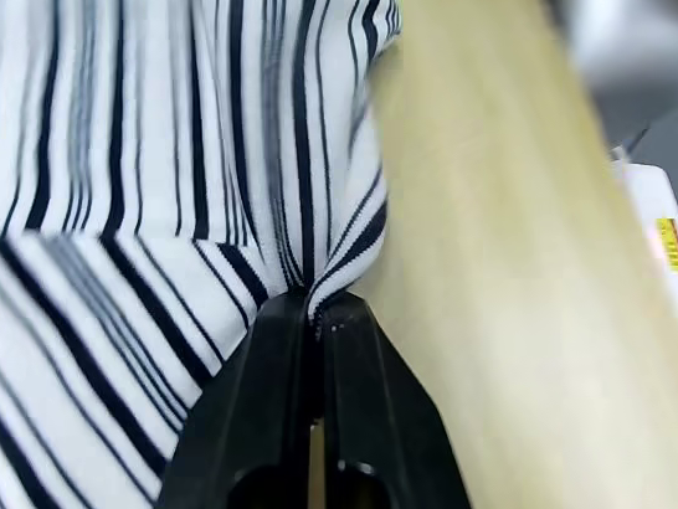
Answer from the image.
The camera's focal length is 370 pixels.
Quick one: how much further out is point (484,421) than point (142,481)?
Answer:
about 2.9 centimeters
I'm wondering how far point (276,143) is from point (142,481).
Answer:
about 8.2 centimeters
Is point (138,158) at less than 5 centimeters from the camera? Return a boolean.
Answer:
false
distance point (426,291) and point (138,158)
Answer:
about 8.5 centimeters
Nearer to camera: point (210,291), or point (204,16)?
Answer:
point (210,291)
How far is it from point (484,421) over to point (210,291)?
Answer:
about 7.8 centimeters
